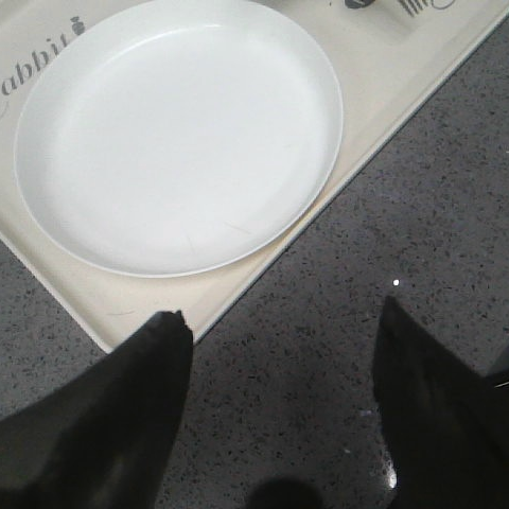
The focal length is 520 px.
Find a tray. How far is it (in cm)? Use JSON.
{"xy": [391, 55], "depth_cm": 31.8}
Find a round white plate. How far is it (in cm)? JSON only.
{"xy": [179, 135], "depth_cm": 30.7}
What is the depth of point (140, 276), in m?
0.261
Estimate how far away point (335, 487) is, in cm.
22.9
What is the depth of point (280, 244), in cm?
27.0
